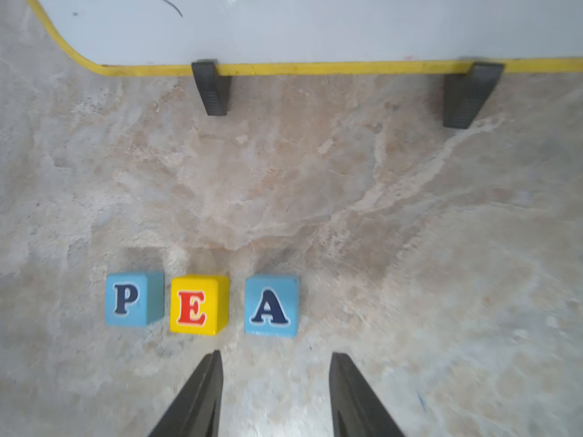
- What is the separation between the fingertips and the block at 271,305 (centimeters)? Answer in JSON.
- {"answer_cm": 5.2}
